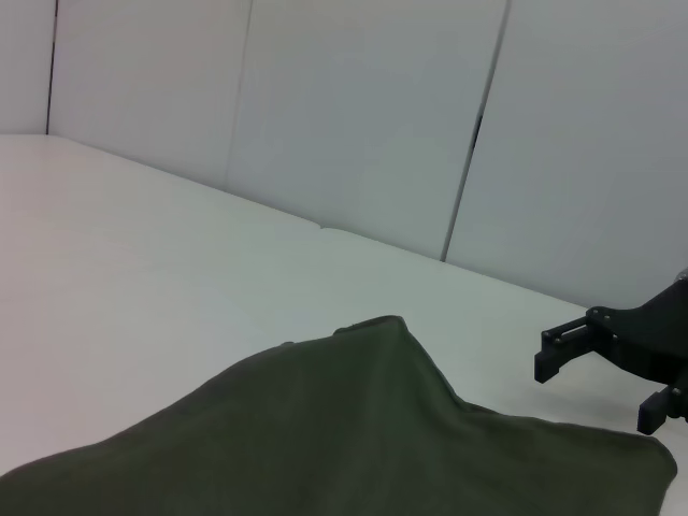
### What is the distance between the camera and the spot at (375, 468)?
About 37.7 cm.

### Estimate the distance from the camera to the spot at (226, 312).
About 56.1 cm.

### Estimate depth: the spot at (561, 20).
About 76.0 cm.

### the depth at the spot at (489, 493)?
About 37.8 cm.

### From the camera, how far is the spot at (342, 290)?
About 67.8 cm.

